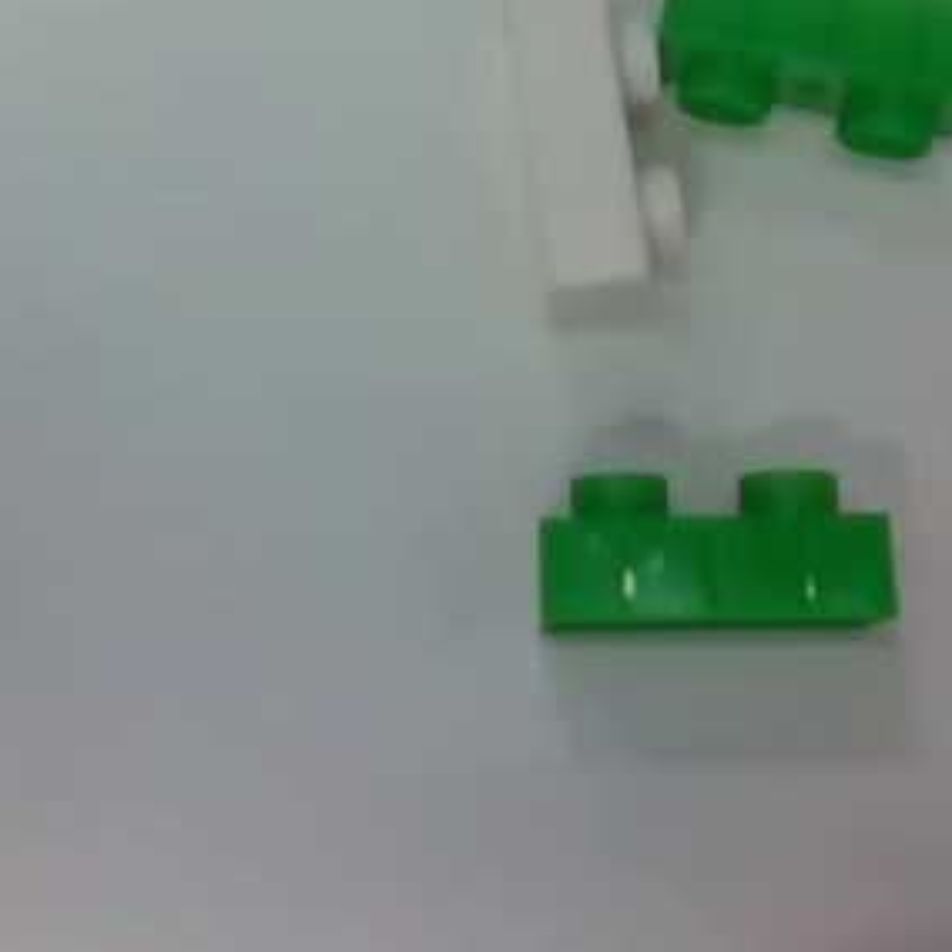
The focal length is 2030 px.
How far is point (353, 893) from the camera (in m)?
0.19
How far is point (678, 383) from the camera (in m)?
0.20
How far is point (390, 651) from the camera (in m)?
0.20
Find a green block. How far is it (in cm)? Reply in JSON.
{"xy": [789, 561], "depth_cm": 18.3}
